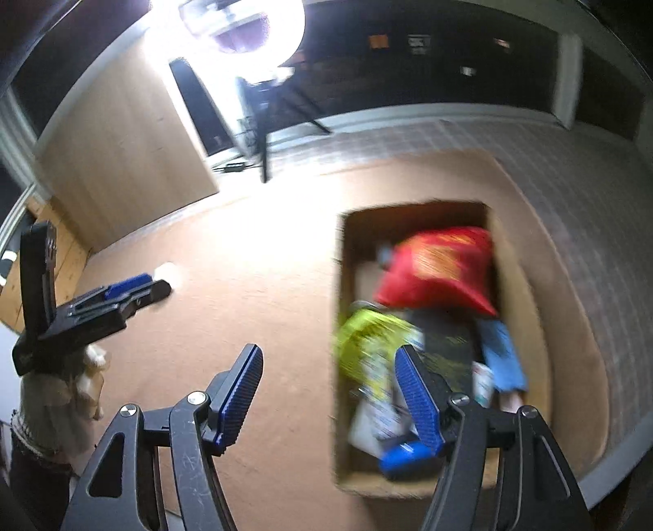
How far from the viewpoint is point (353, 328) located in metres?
0.20

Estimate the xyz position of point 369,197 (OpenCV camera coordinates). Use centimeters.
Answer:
(6.1, -12.6, 35.5)

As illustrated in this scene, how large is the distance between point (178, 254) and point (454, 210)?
45.0 cm

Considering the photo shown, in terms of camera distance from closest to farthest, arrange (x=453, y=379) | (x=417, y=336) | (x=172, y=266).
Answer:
(x=453, y=379), (x=417, y=336), (x=172, y=266)

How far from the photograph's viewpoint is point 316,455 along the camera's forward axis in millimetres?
203

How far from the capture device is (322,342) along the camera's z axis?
10.34 inches

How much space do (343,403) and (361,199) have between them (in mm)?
282

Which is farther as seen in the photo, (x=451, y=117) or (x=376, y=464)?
(x=451, y=117)

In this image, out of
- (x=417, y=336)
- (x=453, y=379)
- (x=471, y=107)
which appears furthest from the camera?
(x=471, y=107)

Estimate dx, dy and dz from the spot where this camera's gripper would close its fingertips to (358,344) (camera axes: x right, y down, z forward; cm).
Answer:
(2.4, 1.6, 7.5)

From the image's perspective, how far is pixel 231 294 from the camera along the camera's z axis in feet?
1.07

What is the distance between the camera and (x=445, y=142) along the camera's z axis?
15.81 inches

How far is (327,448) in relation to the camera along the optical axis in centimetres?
20.4

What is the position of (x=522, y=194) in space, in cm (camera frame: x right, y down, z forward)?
(31.2, -14.1, 29.4)

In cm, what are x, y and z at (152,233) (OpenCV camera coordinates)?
(-42.0, -11.6, 48.1)

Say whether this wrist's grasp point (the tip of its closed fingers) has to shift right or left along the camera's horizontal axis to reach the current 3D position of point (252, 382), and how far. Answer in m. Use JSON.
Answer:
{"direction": "left", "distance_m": 0.033}

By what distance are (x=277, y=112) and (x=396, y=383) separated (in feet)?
1.93

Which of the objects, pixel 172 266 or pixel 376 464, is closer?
pixel 376 464

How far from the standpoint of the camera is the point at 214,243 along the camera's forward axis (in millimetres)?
390

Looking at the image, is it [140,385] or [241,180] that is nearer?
[140,385]

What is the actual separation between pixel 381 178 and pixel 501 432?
1.260 ft

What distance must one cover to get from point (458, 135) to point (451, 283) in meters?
0.42

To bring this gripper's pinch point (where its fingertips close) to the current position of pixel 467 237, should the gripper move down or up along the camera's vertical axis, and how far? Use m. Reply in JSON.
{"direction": "up", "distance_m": 0.081}

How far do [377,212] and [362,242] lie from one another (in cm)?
4.6

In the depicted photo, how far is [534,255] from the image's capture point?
244 millimetres

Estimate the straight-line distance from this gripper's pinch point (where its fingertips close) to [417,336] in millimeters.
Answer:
105

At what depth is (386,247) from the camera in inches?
11.14
